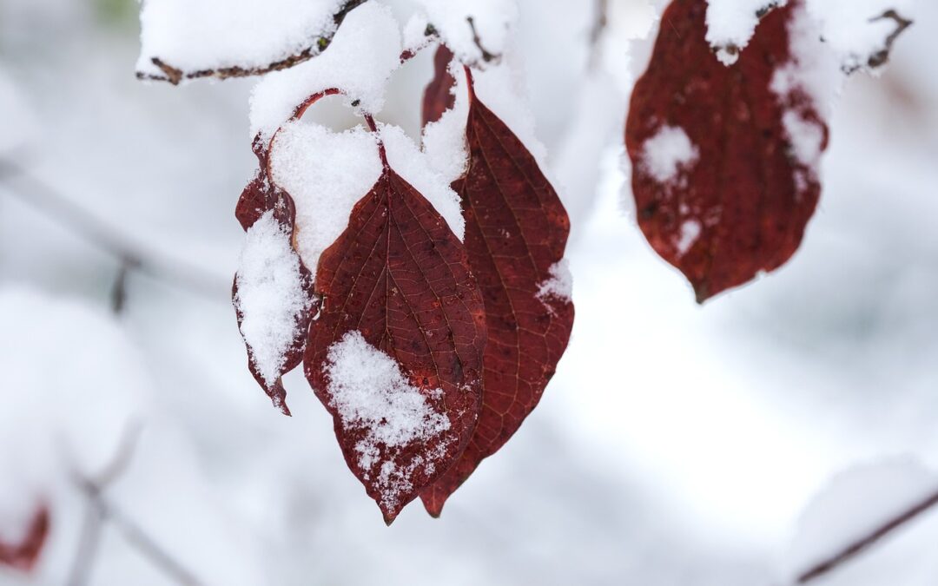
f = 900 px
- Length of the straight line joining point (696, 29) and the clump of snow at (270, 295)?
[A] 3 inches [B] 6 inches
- A
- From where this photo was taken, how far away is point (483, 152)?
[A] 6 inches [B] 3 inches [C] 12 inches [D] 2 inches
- A
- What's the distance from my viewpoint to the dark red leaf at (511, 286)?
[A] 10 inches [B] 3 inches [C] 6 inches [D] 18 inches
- C
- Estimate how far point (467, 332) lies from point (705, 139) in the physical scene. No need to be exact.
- 2 inches
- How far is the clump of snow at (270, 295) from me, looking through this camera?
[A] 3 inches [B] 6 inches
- B
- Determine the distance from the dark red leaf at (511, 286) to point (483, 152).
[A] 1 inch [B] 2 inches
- A
